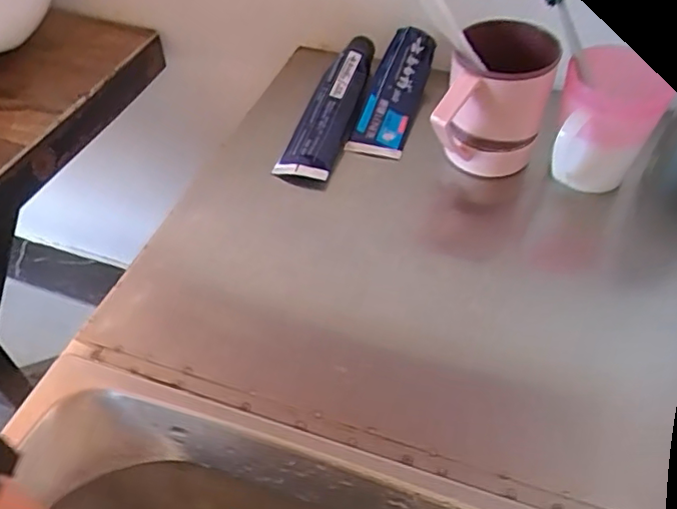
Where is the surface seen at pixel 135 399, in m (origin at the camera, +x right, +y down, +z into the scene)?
(-0.130, 0.093, 0.384)

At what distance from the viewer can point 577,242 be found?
576 millimetres

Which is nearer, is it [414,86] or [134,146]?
[414,86]

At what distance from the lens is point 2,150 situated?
1.956 feet

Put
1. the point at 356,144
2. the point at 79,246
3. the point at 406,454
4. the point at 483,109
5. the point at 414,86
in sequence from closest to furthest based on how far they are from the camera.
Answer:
the point at 406,454 < the point at 483,109 < the point at 356,144 < the point at 414,86 < the point at 79,246

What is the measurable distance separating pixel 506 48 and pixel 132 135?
0.730 m

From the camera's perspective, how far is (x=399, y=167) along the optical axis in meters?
0.543

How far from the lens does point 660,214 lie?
22.31 inches

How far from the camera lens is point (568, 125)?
0.452 meters

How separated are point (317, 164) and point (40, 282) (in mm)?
1205

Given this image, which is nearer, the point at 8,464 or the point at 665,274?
the point at 8,464

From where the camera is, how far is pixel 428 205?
540mm

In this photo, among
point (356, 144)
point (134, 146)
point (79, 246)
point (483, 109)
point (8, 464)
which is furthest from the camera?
point (79, 246)

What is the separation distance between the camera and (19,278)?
1525 mm

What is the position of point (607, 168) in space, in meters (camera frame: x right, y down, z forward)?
(0.217, -0.069, 0.483)

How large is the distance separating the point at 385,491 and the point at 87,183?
3.242 ft

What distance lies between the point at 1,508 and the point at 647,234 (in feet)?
1.848

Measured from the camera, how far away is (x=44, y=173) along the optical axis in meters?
0.643

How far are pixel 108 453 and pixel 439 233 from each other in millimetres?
339

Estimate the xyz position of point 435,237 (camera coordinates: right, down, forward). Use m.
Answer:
(0.092, -0.016, 0.573)

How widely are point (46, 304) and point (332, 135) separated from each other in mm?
1279

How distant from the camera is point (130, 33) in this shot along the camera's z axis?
2.415 ft

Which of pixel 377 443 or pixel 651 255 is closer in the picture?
pixel 377 443
